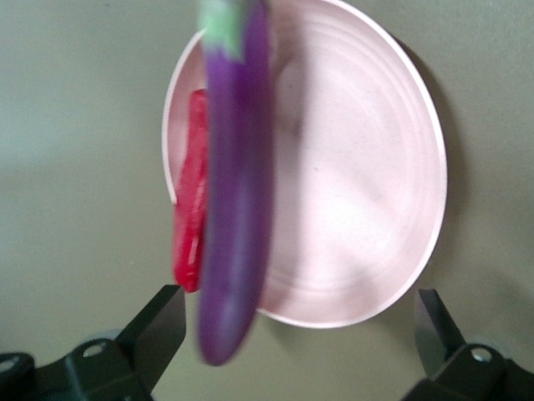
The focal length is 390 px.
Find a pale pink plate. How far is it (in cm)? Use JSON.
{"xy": [353, 170], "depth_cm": 22.7}
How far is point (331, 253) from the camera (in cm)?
24.2
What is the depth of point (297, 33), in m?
0.23
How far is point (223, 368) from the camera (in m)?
0.32
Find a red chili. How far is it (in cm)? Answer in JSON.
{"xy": [190, 209], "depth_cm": 24.6}
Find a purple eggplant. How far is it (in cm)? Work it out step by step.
Pixel: (236, 178)
Endpoints: (209, 140), (272, 140)
Apparent size = 272 − 209 = 63 px
Real size ≈ 3.3 cm
Depth = focal length × real size / apparent size = 390 × 3.3 / 63 = 20.4 cm
